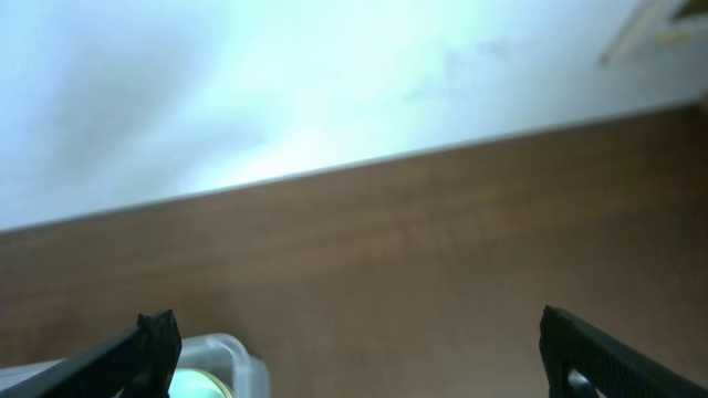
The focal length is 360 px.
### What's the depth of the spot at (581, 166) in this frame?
0.514 m

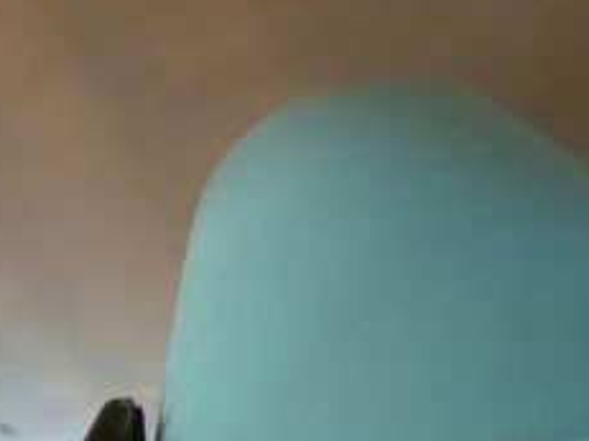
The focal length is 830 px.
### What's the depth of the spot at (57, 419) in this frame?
0.237 m

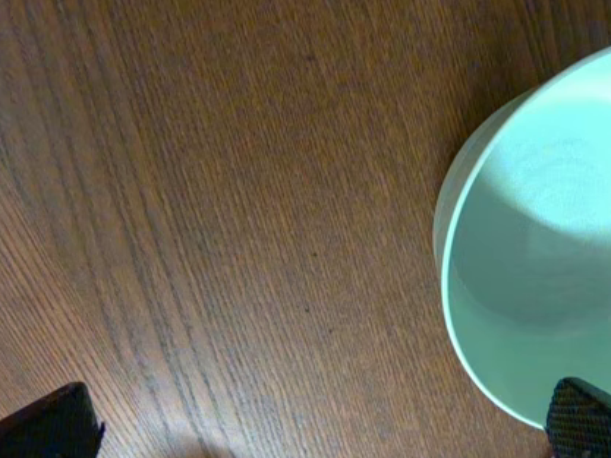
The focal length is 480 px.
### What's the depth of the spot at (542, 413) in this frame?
0.144 m

